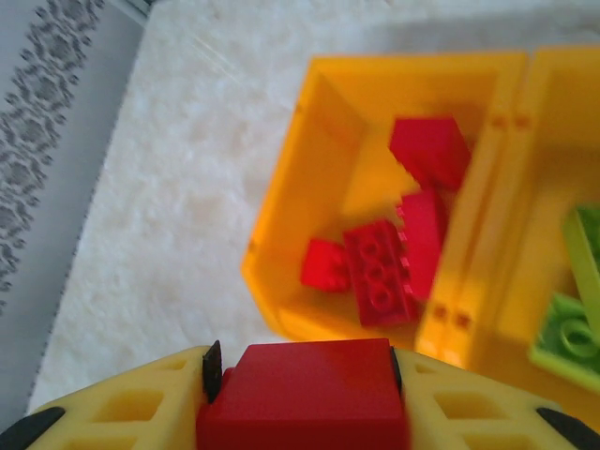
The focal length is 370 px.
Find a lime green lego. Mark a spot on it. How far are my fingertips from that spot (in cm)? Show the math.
Where the fingertips would meet: at (302, 368), depth: about 9.3 cm
Lime green lego: at (563, 349), depth: about 17.0 cm
Forward = object depth - fingertip depth = 17.0 - 9.3 = 7.7 cm
Right of the fingertips: about 12.3 cm
Down from the fingertips: about 2.1 cm
Distance = sqrt(forward^2 + right^2 + down^2) = sqrt(7.7^2 + 12.3^2 + 2.1^2) = 14.7 cm
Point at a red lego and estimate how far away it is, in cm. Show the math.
Pixel: (373, 247)
Edge pixels: (368, 224), (390, 324)
Apparent size = sqrt((390 - 368)^2 + (324 - 224)^2) = 102 px
Real size: about 6.5 cm
Distance from the camera = focal length * real size / apparent size = 370 * 6.5 / 102 = 23.6 cm
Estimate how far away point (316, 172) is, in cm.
24.7
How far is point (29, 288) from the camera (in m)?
0.511
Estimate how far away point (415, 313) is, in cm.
22.4
